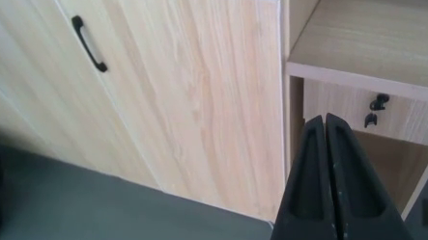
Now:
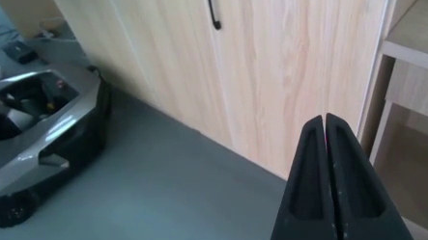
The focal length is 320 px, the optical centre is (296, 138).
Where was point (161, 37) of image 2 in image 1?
[40, 86]
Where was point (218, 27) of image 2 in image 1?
[104, 69]
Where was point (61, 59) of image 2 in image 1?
out of view
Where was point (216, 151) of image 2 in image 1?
[143, 195]
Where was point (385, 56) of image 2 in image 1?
[292, 77]
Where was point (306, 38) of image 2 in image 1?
[205, 68]
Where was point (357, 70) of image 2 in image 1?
[267, 95]
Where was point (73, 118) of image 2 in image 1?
out of view
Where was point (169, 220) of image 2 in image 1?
out of view
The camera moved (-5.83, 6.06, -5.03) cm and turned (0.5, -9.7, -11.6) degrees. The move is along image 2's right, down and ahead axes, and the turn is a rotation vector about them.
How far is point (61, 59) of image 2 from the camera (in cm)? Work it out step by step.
In image 1: out of view, so can't triangulate
Estimated depth ≈ 139.5 cm
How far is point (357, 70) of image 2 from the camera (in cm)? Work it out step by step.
In image 1: (267, 95)
Lens distortion: small
With the camera's turn undone = (267, 95) rotated by (-0.5, 9.7, 11.6) degrees = (330, 98)
Disparity in y = 98 - 70 = 28 px
Pixels from centre = 98 - 138 = -40 px
Depth = (focal length * move down - pixels from centre * move ahead) / disparity = (320 * 6.06 - (-40) * (-5.03)) / 28 = (1939.2 - 201.2) / 28 = 1738 / 28 = 62.1 cm
